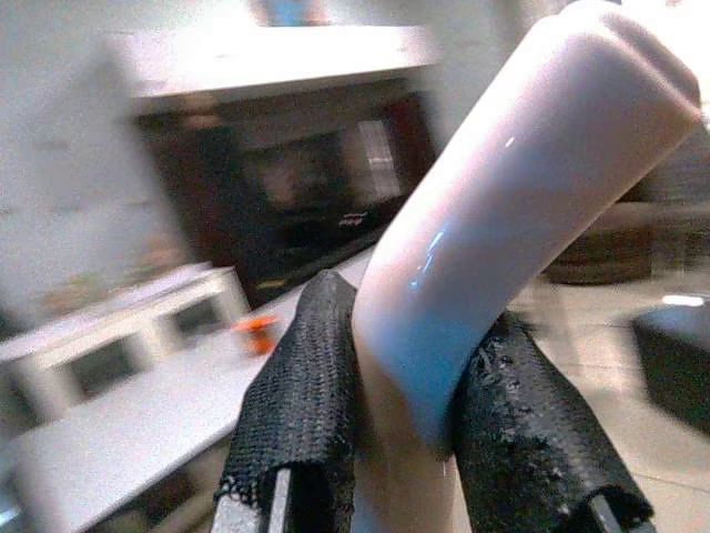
1. Work out how far the surface at (425, 280) is from the camera's viewpoint.
A) 117 mm
B) 68 mm
C) 344 mm
D) 200 mm
B
2. Can you tell me whether the surface at (401, 489) or the surface at (566, 47) is closer to the camera?
A) the surface at (401, 489)
B) the surface at (566, 47)
B
3. camera to the surface at (527, 210) distance pls
A) 36 mm
B) 64 mm
B
